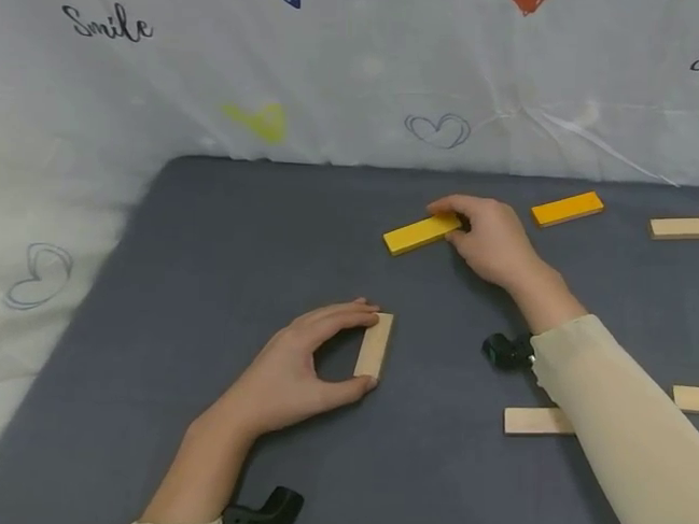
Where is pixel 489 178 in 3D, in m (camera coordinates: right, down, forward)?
(0.184, -0.122, 0.656)

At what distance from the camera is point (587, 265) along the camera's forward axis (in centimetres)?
55.3

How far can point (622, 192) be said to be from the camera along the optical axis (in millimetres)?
587

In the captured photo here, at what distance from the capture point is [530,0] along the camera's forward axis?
0.393 meters

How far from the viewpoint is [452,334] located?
1.815 ft

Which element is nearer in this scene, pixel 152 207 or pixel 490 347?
pixel 490 347

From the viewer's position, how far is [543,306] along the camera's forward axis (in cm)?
46.4

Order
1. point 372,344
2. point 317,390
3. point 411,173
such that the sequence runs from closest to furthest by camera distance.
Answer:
point 317,390 < point 372,344 < point 411,173

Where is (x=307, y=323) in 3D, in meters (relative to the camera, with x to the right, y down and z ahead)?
(-0.037, 0.065, 0.530)

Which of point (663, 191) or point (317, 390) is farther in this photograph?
point (663, 191)

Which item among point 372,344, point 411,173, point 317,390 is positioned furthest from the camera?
point 411,173

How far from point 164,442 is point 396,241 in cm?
30.3

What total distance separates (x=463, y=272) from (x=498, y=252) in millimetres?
92

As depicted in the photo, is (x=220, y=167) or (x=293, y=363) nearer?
(x=293, y=363)

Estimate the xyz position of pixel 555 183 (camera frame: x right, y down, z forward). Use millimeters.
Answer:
(263, -111, 619)

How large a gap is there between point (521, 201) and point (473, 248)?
0.140 metres

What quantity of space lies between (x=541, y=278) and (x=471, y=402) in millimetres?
151

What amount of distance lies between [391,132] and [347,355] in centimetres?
29.3

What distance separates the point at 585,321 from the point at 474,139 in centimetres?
28.1

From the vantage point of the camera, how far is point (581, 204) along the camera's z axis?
1.892 ft

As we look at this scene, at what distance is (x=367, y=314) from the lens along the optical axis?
0.547m

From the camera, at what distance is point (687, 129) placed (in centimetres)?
48.3

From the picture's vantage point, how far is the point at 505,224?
51.3 cm
